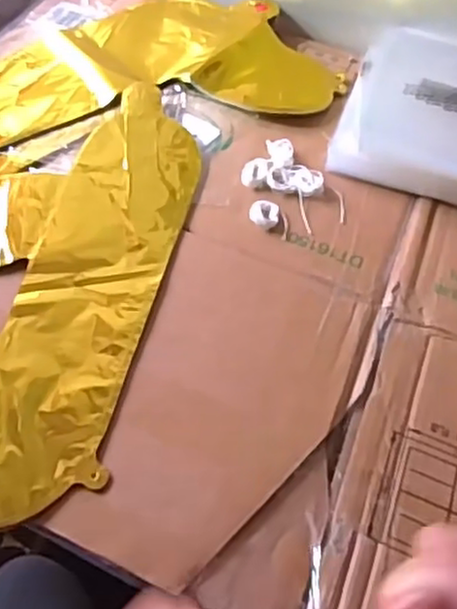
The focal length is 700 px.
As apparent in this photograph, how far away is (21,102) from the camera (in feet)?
2.162

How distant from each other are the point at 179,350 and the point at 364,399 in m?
0.135

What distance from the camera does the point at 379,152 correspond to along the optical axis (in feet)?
2.085

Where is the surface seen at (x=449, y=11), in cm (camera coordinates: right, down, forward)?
(23.2, -30.7, 70.7)

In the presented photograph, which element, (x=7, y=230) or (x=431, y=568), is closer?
(x=431, y=568)

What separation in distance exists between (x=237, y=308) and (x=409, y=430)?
0.147 metres

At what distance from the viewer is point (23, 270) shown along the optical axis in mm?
550

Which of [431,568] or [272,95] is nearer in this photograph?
[431,568]

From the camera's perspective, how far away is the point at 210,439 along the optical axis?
474 mm

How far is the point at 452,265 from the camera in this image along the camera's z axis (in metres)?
0.588

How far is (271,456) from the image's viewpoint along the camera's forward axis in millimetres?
478

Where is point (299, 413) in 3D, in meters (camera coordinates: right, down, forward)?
(0.048, 0.073, 0.495)

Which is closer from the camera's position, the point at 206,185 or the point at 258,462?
the point at 258,462

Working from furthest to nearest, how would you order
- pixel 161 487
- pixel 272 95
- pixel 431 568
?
1. pixel 272 95
2. pixel 161 487
3. pixel 431 568

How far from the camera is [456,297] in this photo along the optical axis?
1.862 ft

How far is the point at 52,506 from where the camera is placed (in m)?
0.448

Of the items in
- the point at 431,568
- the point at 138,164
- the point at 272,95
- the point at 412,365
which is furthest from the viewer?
the point at 272,95

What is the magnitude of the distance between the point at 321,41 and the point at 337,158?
206 millimetres

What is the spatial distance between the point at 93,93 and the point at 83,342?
286 millimetres

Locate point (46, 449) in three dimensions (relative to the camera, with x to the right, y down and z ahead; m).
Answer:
(-0.118, 0.092, 0.462)

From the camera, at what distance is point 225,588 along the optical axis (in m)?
0.437

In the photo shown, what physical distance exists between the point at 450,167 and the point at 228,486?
1.171 feet

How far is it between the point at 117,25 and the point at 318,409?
484 millimetres
